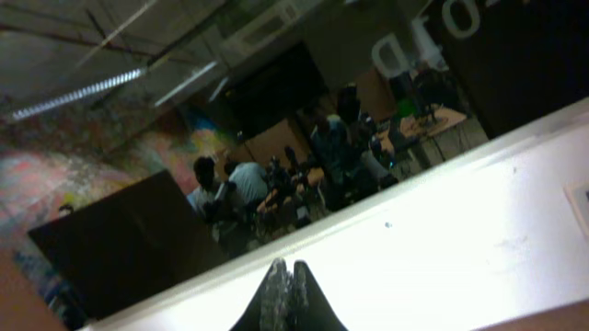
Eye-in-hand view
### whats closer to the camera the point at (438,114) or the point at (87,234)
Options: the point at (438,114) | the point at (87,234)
the point at (87,234)

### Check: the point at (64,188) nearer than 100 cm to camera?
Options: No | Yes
No

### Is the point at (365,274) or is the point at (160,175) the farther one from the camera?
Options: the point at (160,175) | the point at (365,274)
the point at (160,175)

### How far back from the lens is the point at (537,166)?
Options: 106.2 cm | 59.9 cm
59.9 cm

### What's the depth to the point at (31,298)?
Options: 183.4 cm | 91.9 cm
91.9 cm

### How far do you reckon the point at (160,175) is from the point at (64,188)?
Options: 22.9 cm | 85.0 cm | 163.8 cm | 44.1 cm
163.8 cm

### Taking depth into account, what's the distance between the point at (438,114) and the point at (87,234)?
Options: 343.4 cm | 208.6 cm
208.6 cm

